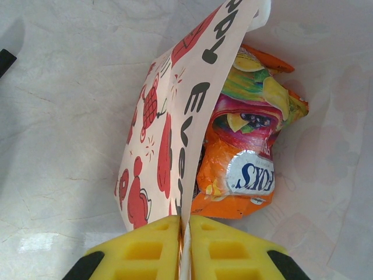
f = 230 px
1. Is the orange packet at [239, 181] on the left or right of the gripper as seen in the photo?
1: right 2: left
1
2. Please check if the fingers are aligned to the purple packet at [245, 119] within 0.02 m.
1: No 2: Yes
1
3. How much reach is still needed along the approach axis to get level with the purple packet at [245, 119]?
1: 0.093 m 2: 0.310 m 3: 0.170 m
1
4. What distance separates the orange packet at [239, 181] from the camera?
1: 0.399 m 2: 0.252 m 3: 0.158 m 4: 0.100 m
3
